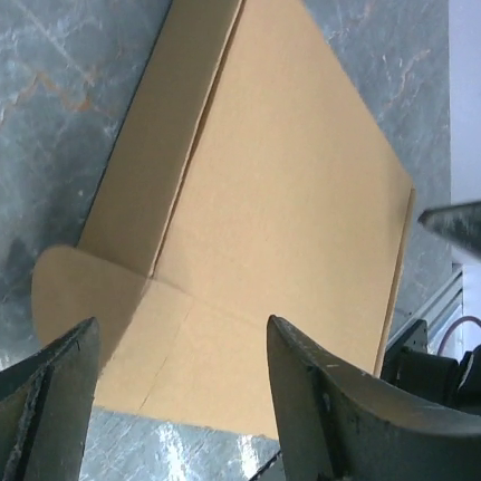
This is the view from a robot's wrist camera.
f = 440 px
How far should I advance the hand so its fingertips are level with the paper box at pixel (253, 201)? 0.094 m along the approach axis.
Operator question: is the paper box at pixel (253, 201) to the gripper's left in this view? no
